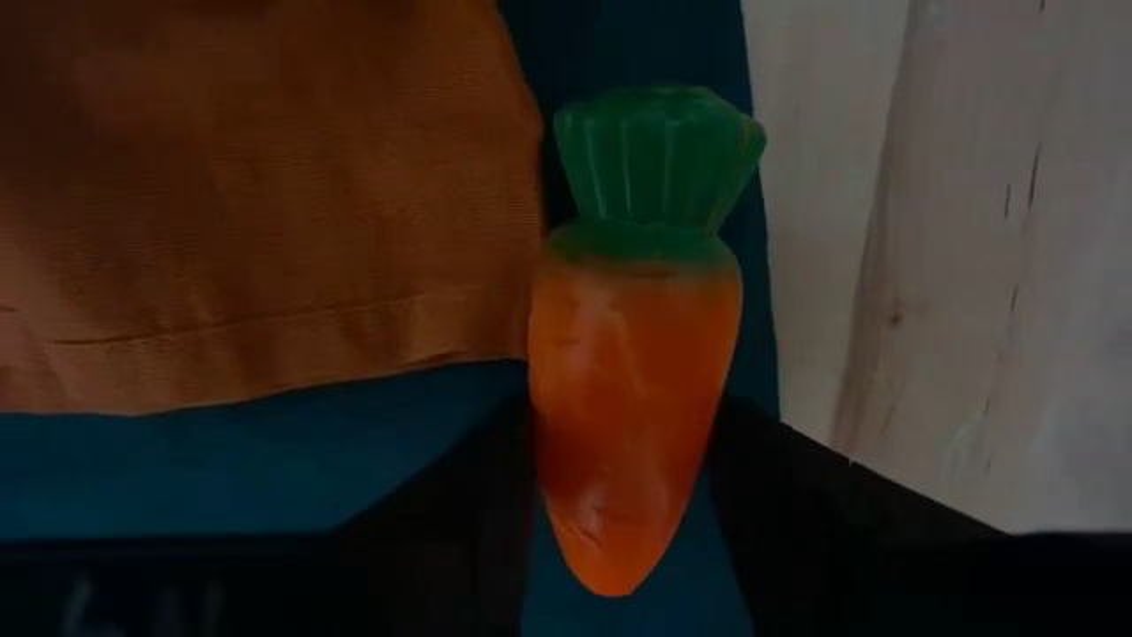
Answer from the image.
Q1. How long is the carrot physically?
a. 19 cm
b. 42 cm
c. 92 cm
d. 9 cm
A1. d

Q2. check: width of the carrot < 7 cm?
a. No
b. Yes
A2. b

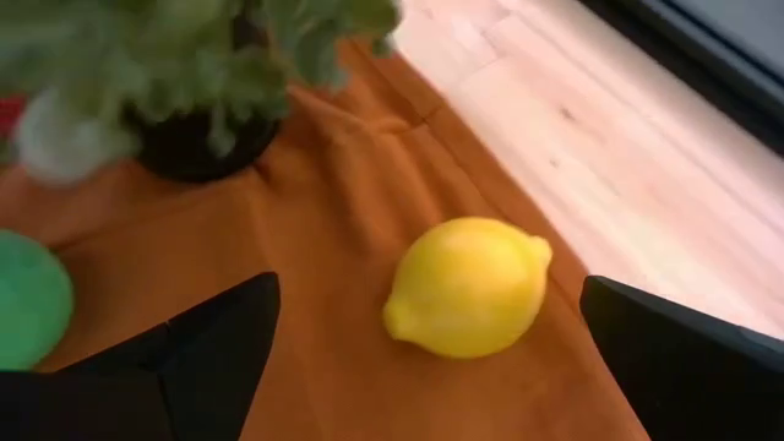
Q3. check: width of the yellow lemon < 6.5 cm?
a. No
b. Yes
A3. b

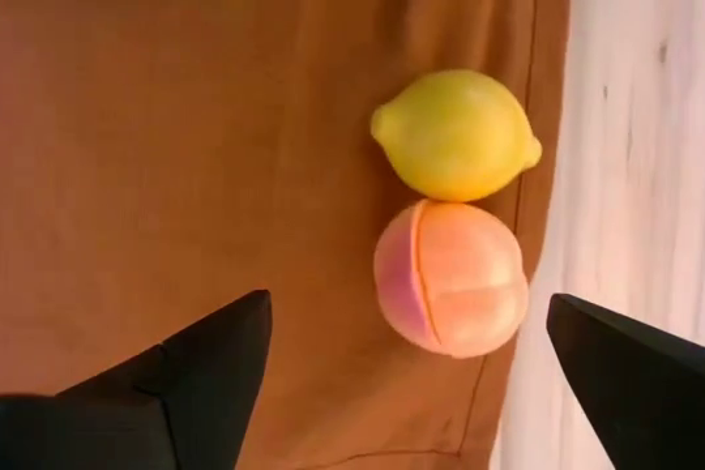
Q4. check: width of the peach-coloured fruit < 2 cm?
a. Yes
b. No
A4. b

